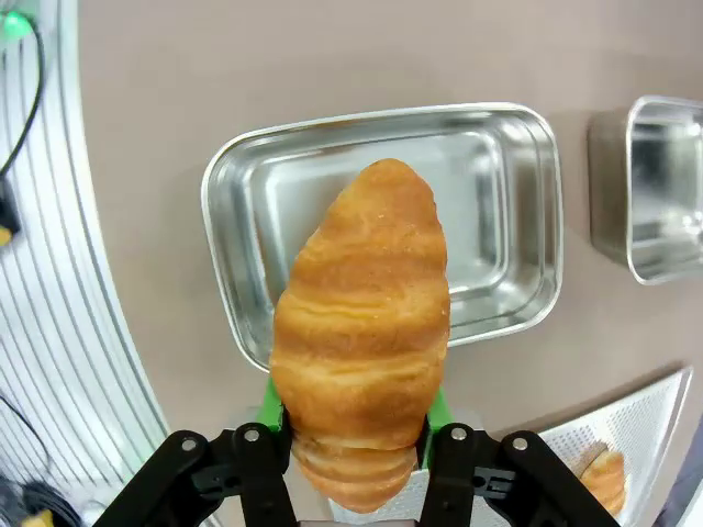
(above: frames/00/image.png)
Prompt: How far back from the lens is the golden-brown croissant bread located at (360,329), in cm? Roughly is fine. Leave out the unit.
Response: 10

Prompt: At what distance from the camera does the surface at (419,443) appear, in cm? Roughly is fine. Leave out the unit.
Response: 11

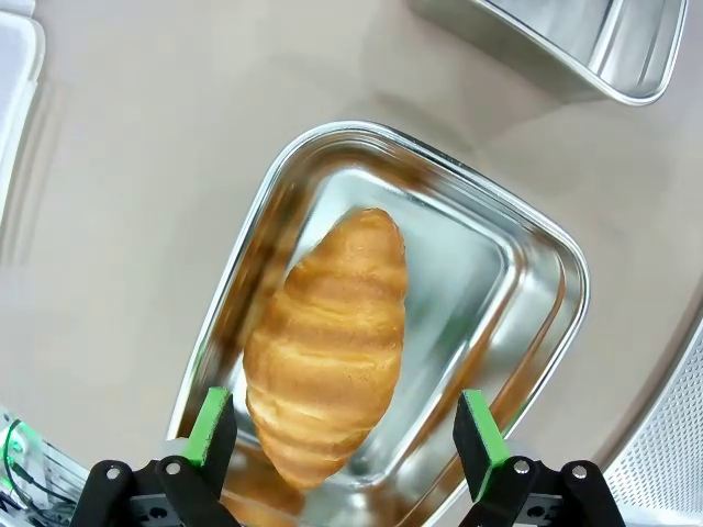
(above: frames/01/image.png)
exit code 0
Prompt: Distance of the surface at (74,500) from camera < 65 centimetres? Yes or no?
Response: Yes

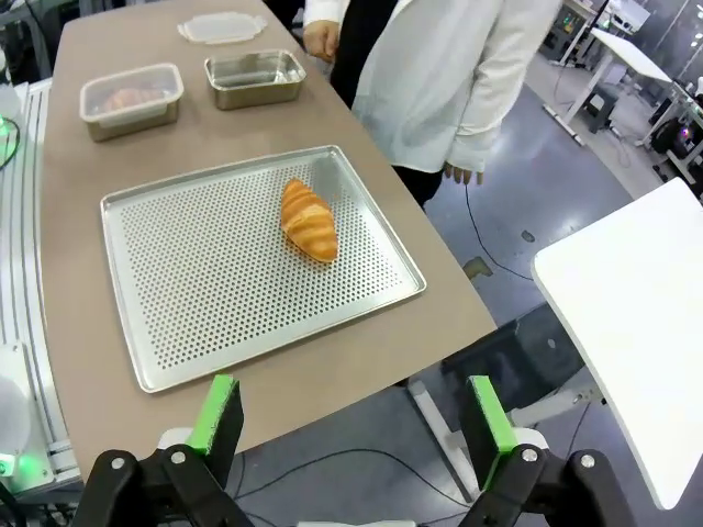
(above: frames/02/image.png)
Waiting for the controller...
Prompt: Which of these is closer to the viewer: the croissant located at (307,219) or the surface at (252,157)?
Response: croissant located at (307,219)

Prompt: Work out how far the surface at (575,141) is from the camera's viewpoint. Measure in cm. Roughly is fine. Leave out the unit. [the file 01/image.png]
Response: 17

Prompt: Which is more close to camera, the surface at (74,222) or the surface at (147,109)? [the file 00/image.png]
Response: surface at (147,109)

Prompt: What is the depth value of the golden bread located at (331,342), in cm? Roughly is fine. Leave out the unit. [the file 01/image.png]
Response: 15

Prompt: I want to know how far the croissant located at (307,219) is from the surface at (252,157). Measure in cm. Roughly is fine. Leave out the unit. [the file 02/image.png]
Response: 19

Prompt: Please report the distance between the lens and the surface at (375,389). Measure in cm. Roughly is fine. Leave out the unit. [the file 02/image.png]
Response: 48

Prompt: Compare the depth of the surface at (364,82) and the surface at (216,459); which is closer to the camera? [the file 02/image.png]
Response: surface at (216,459)

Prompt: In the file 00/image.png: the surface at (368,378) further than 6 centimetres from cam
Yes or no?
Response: Yes

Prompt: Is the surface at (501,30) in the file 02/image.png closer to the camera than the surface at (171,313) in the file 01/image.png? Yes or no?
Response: No

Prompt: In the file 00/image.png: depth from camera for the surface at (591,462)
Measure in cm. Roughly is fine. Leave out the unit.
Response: 34

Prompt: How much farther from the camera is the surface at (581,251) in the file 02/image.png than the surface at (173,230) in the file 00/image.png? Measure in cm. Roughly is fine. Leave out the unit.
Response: 49

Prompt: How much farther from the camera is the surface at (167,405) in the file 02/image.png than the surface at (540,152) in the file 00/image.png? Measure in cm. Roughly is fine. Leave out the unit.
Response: 21

